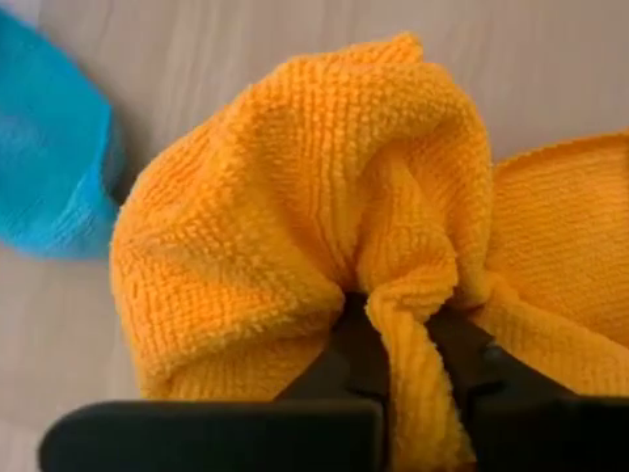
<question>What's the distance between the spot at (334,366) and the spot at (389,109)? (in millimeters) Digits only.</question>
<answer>50</answer>
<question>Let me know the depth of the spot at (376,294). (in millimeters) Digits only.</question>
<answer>83</answer>
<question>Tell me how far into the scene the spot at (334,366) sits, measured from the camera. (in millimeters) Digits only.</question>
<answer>66</answer>
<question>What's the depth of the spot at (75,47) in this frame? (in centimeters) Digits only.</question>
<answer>14.0</answer>
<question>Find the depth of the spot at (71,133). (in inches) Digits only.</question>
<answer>5.2</answer>
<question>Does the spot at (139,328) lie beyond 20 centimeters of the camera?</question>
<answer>No</answer>
